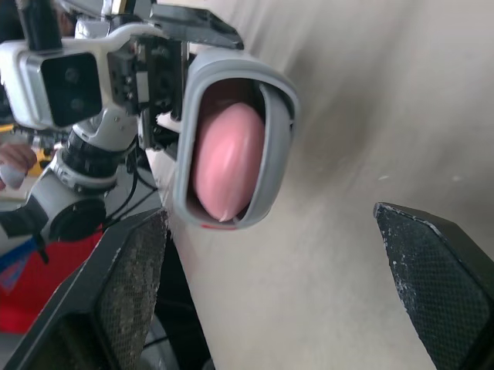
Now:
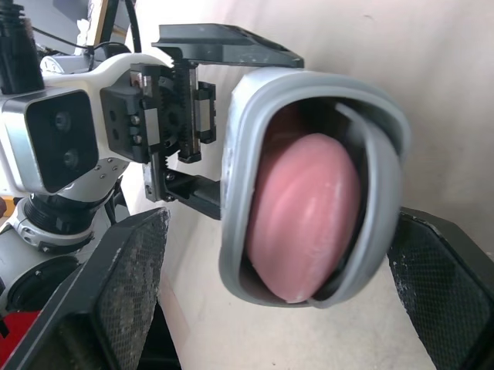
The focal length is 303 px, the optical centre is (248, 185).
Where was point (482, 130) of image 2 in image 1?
[394, 95]
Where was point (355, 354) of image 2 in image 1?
[296, 271]
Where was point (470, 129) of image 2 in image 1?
[388, 93]
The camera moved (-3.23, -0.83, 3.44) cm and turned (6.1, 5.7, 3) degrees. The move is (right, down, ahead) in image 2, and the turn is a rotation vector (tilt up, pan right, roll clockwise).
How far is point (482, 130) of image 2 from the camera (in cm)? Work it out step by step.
In image 1: (394, 95)
Lens distortion: small
With the camera's turn undone = (394, 95) rotated by (-6.1, -5.7, -3) degrees = (352, 126)
Disparity in x = 352 - 482 = -130 px
Pixels from centre = 352 - 248 = 104 px
Depth = (focal length * move right - pixels from centre * move ahead) / disparity = (303 * (-3.23) - 104 * 3.44) / (-130) = (-978.69 - 357.76) / (-130) = -1336.45 / (-130) = 10.3 cm
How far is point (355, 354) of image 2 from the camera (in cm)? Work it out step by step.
In image 1: (296, 271)
Lens distortion: small
With the camera's turn undone = (296, 271) rotated by (-6.1, -5.7, -3) degrees = (272, 304)
Disparity in x = 272 - 355 = -83 px
Pixels from centre = 272 - 248 = 24 px
Depth = (focal length * move right - pixels from centre * move ahead) / disparity = (303 * (-3.23) - 24 * 3.44) / (-83) = (-978.69 - 82.56) / (-83) = -1061.25 / (-83) = 12.8 cm
